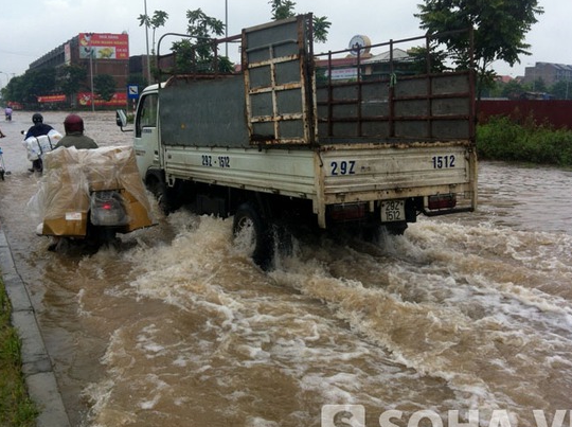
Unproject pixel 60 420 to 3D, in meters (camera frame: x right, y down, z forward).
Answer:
(-1.28, 1.17, 3.30)

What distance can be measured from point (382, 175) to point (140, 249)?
3223mm

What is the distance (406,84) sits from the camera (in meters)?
7.74

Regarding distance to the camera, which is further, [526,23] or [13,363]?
[526,23]

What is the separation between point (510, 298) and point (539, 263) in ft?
4.96

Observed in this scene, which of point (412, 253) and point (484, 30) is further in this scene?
point (484, 30)

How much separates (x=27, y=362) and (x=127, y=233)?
3.77m

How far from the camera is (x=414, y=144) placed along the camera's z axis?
20.0 ft

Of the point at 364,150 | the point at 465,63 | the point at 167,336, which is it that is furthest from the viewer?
the point at 465,63

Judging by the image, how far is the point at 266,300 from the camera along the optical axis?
5.46m

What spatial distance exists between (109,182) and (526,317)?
470cm

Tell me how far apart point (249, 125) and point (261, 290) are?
69.9 inches

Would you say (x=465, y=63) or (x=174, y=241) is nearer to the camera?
(x=174, y=241)

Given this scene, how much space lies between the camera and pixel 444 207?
6.47 meters

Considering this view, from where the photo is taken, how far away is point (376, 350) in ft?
14.4

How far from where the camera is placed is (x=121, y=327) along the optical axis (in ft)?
15.9

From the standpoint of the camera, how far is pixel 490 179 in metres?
14.6

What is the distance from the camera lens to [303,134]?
549cm

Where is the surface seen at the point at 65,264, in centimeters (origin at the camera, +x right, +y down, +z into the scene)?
(-260, 60, 681)

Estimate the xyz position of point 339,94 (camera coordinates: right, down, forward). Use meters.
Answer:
(0.82, -1.82, 8.93)

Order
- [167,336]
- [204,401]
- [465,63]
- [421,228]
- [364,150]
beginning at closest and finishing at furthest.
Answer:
[204,401] < [167,336] < [364,150] < [421,228] < [465,63]

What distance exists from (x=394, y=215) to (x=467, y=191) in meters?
1.05

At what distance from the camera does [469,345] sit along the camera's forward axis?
14.4 feet
